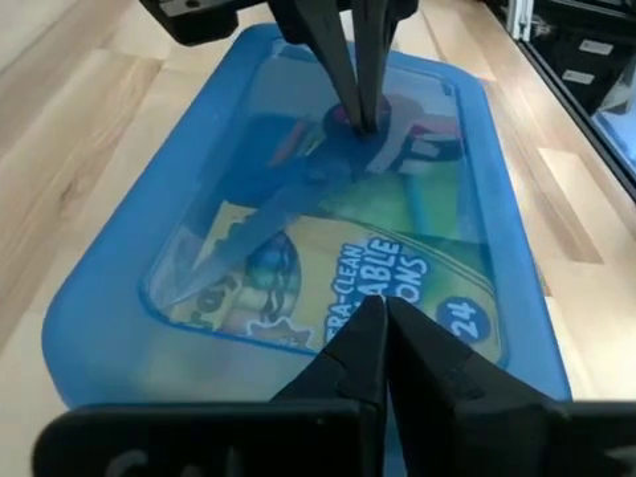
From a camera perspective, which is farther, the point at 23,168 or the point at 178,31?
the point at 178,31

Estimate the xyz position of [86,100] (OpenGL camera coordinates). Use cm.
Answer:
(-13.3, 8.0, -25.5)

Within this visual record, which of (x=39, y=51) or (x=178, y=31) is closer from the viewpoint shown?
(x=178, y=31)

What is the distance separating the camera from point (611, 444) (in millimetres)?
34

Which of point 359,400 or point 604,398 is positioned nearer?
point 359,400

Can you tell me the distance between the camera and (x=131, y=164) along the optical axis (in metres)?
0.224

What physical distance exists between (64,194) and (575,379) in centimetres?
24.4

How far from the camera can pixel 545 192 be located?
0.886 ft

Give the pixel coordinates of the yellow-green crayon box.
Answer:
[353, 284]

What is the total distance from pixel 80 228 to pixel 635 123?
296.4 cm

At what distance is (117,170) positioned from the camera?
0.220 metres

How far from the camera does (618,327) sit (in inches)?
7.98

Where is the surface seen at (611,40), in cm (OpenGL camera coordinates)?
(40.8, 27.6, -57.0)

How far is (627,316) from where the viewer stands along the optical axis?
0.209m

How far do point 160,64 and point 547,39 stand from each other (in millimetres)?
529

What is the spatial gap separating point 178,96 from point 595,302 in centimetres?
26.8

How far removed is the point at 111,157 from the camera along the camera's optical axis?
0.225 meters

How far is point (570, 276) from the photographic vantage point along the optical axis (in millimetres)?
223
